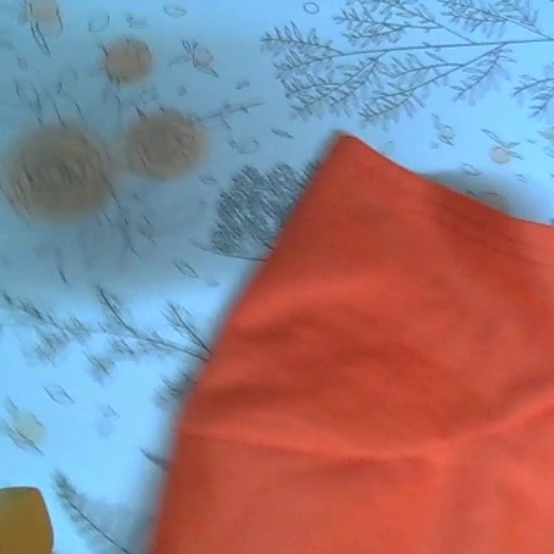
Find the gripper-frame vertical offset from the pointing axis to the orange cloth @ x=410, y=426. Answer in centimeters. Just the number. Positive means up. -6.0
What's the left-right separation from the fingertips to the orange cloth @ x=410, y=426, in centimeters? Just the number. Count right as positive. 3.4
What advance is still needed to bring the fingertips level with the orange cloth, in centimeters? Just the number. 9.9
